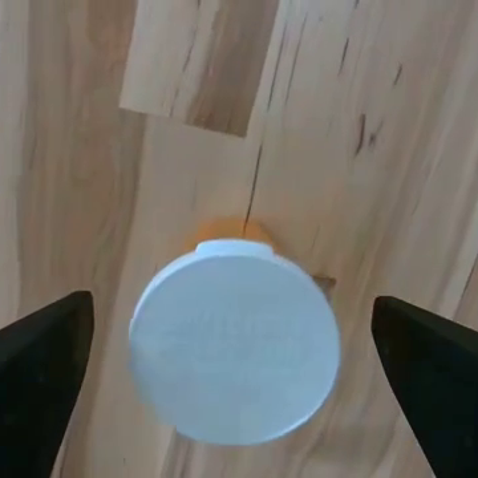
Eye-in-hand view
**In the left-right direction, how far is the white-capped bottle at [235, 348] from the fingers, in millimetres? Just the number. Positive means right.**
-3

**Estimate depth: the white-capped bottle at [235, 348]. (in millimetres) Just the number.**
90

